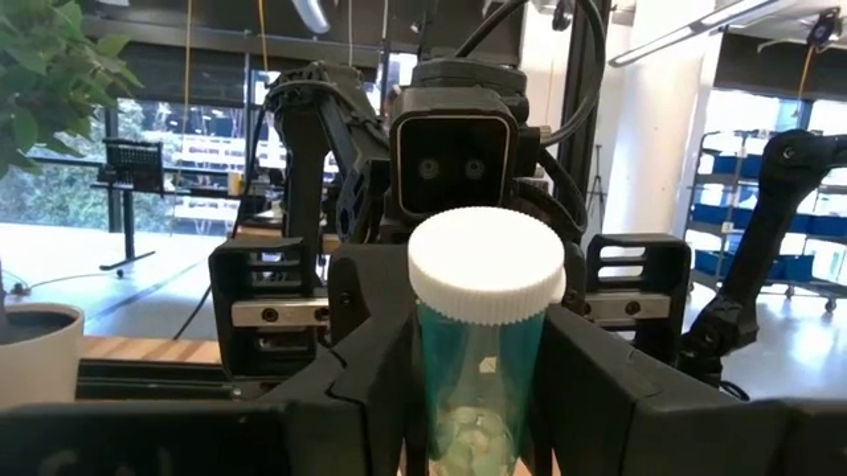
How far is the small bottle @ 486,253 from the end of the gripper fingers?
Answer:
Roughly 0.043 m
